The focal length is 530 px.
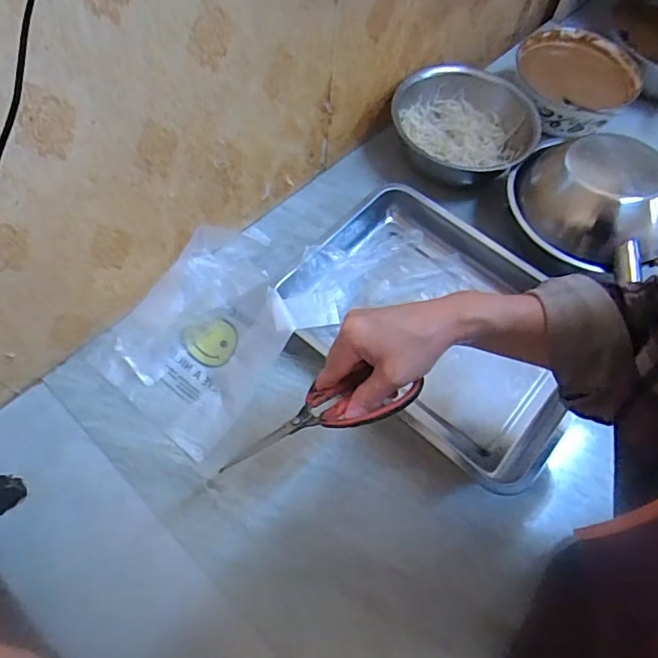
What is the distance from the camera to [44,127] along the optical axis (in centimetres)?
45.5

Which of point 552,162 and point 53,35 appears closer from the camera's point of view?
point 53,35

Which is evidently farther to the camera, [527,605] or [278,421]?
[278,421]

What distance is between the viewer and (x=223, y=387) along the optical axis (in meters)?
0.66

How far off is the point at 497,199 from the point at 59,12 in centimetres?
72.8

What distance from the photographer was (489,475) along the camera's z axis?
0.63 m

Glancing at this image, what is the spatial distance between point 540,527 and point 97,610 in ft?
1.59

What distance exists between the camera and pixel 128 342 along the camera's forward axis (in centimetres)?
66.7

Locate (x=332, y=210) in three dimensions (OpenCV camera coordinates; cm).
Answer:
(0.6, -18.6, 82.8)

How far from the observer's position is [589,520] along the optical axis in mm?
607

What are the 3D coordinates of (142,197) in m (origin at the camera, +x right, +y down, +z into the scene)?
(-0.209, -0.147, 0.593)

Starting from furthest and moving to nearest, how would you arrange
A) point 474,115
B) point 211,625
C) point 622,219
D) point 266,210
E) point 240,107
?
point 474,115 > point 266,210 > point 622,219 > point 240,107 > point 211,625

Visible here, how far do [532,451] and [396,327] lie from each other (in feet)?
1.02

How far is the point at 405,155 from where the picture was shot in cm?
87.2

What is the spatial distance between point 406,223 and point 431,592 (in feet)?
1.61

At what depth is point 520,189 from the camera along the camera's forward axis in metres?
0.77

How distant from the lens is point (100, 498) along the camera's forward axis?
23.54 inches

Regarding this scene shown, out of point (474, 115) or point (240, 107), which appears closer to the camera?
point (240, 107)

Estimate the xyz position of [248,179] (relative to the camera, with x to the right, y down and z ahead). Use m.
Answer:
(-0.110, -0.205, 0.724)

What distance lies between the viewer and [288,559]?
580mm

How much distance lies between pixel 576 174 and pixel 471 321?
0.41 m

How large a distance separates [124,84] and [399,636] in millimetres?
613

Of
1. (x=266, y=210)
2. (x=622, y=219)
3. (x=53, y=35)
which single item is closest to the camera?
(x=53, y=35)
